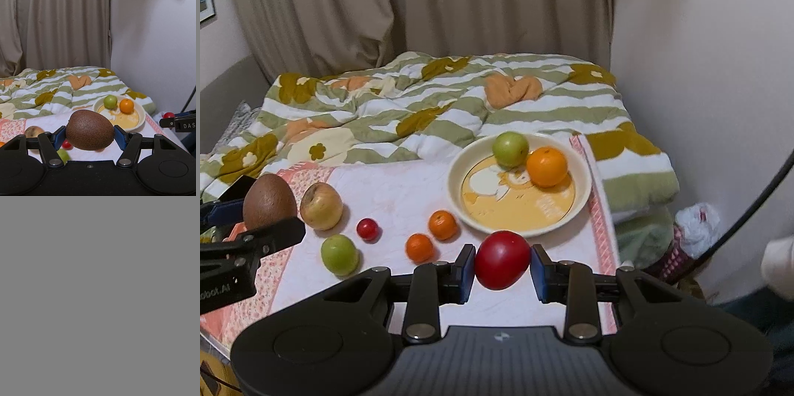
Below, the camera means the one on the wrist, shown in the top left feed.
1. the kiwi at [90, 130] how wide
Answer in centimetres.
That'd be about 5.9 centimetres.
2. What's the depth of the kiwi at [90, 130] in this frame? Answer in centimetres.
12.9 centimetres or so.
